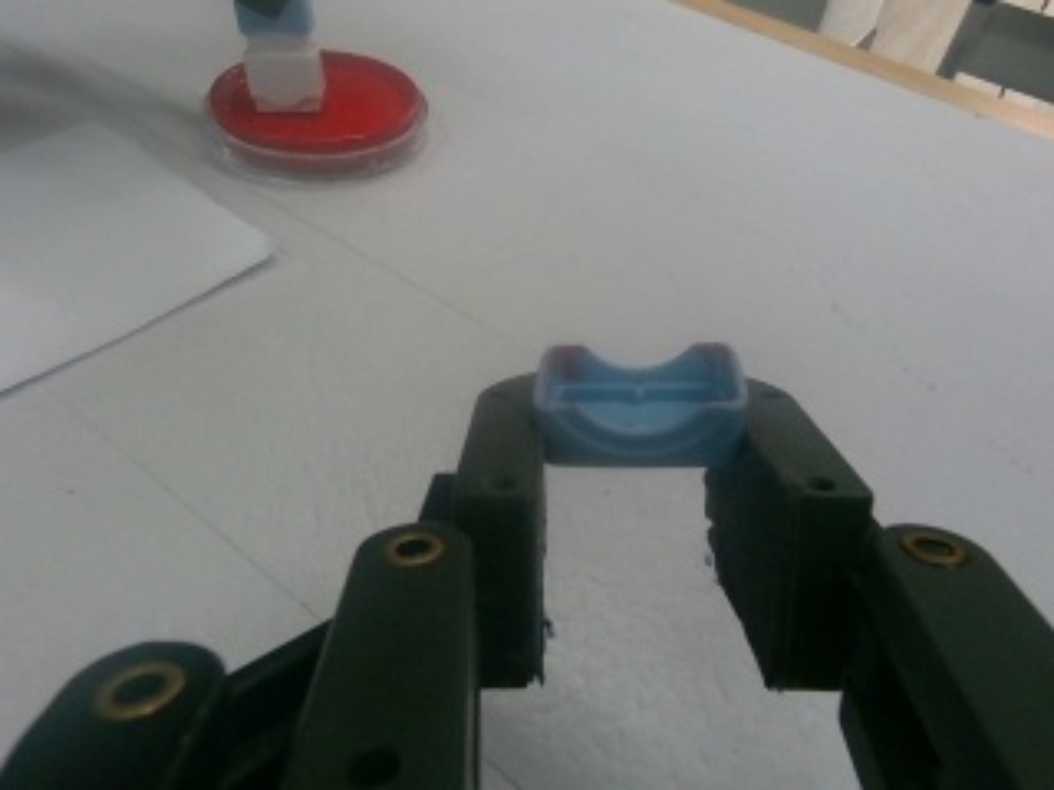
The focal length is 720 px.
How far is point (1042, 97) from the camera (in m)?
1.447
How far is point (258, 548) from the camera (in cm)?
15.5
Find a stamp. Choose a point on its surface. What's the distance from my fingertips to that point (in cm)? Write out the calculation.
Where the fingertips would meet: at (621, 436), depth ≈ 11.2 cm
Stamp: at (281, 57), depth ≈ 23.9 cm
Forward = object depth - fingertip depth = 23.9 - 11.2 = 12.7 cm
Right of the fingertips ≈ -10.4 cm
Down from the fingertips ≈ -12.0 cm
Distance = sqrt(forward^2 + right^2 + down^2) = sqrt(12.7^2 + (-10.4)^2 + (-12.0)^2) = 20.3 cm
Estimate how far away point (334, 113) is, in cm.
26.1
